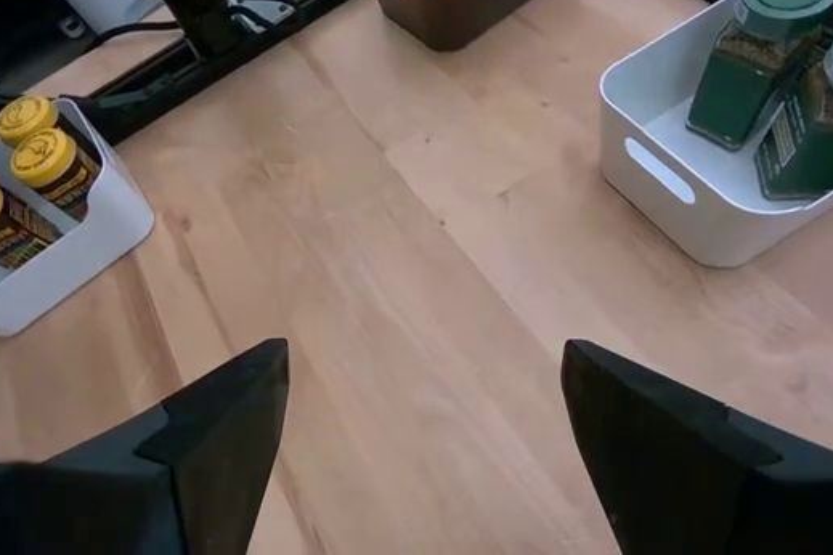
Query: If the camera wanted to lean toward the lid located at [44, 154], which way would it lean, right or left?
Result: left
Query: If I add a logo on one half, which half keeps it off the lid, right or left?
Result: right
